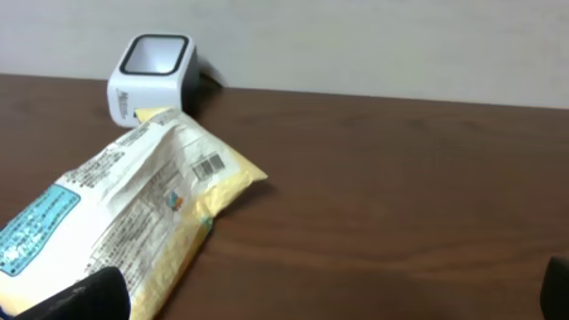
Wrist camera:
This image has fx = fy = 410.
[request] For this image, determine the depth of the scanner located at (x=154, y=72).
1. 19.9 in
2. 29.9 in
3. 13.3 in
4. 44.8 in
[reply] 1
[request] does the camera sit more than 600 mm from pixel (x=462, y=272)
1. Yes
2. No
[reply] 2
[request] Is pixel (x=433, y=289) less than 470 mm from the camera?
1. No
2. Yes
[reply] 2
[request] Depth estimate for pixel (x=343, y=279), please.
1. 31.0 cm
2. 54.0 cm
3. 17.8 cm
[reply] 1
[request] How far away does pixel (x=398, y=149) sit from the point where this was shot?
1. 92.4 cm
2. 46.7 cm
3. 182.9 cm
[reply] 2
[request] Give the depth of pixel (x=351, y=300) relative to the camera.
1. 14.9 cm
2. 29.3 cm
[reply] 2
